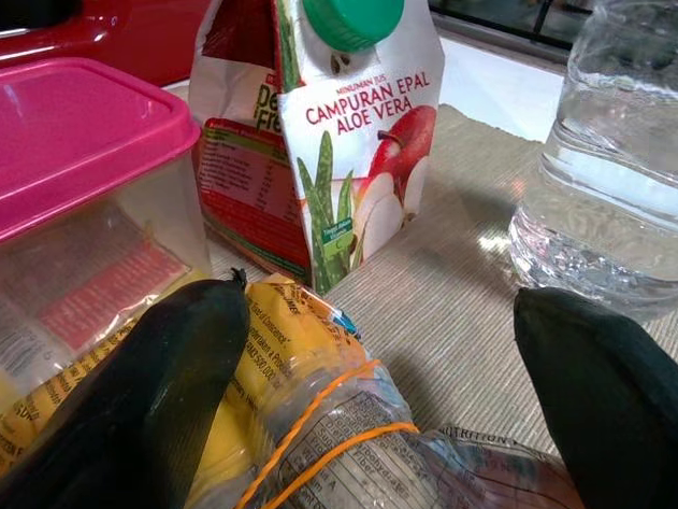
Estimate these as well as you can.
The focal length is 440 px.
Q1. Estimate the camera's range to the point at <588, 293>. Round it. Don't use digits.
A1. fourteen centimetres

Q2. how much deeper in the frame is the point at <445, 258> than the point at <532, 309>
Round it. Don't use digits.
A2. eight centimetres

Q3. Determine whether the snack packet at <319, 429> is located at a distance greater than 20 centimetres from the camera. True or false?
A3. false

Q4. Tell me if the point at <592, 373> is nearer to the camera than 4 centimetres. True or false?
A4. false

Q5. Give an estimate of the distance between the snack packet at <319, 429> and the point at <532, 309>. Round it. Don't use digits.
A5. five centimetres

